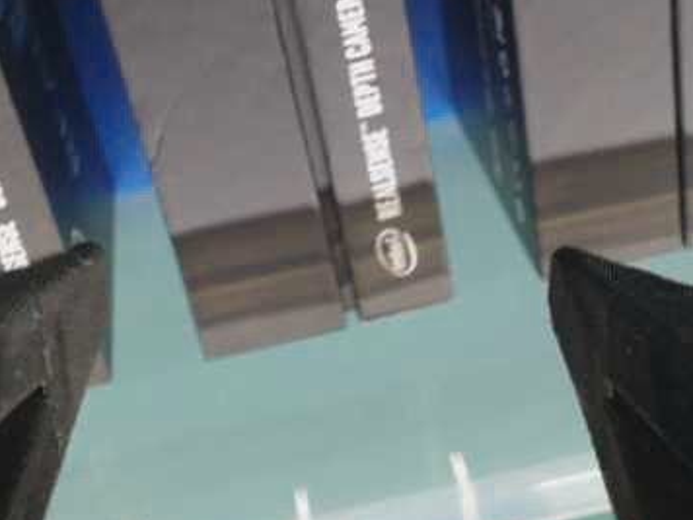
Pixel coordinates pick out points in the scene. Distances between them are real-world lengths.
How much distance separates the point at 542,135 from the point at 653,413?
123 millimetres

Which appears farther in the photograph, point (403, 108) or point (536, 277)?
point (536, 277)

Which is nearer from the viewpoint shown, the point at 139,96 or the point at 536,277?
the point at 139,96

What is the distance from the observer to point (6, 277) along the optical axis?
14.4 centimetres

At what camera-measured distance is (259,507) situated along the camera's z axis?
23.6 cm

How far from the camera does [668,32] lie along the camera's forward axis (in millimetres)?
237

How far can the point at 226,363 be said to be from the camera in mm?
276

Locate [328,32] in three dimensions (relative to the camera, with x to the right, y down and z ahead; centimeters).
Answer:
(-0.3, -4.2, 22.8)

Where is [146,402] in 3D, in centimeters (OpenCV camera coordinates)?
(-4.3, 3.1, 26.8)

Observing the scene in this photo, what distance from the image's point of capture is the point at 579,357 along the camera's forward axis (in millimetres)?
153

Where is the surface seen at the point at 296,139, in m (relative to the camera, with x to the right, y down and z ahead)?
(-0.010, -0.023, 0.238)

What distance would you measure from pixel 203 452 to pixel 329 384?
31 mm

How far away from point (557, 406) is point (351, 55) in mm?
80

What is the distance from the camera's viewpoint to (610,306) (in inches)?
5.40

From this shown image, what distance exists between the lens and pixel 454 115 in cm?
33.5

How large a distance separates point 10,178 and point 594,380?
0.13 m

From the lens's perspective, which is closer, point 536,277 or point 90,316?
point 90,316

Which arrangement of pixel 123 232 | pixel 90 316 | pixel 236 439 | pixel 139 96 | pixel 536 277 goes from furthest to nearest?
pixel 123 232 → pixel 536 277 → pixel 236 439 → pixel 139 96 → pixel 90 316

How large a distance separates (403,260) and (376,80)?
0.04 metres

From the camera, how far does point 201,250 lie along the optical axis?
0.25 metres

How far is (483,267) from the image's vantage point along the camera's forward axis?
29.1 centimetres

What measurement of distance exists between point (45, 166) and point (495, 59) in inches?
3.70

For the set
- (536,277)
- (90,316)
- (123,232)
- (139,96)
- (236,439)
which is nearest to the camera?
(90,316)
